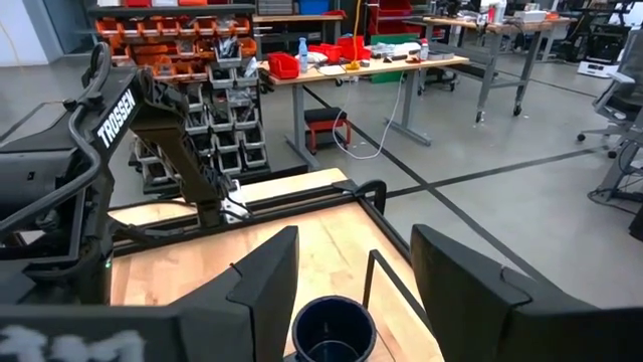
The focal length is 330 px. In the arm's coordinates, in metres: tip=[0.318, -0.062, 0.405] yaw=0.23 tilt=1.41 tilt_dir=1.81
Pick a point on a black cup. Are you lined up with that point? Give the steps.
Black cup: at (334, 326)
Spot straight below the gripper: below the picture
Offset right in the picture: about -0.004 m
Offset up in the picture: about 0.207 m
Picture right, in the arm's axes = (cos(yaw), sin(yaw)) = (cos(0.23), sin(0.23)) = (0.974, 0.228)
Picture up, in the arm's axes = (-sin(yaw), cos(yaw)) = (-0.228, 0.974)
Move = offset right * picture right + offset up * picture up = -0.004 * (0.974, 0.228) + 0.207 * (-0.228, 0.974) = (-0.051, 0.201) m
Goal = tip + move = (0.318, -0.062) + (-0.051, 0.201) = (0.267, 0.139) m
Distance to move = sqrt((-0.051)^2 + 0.201^2) = 0.207 m
Lined up (within 0.02 m)? 0.207 >= 0.02, so no
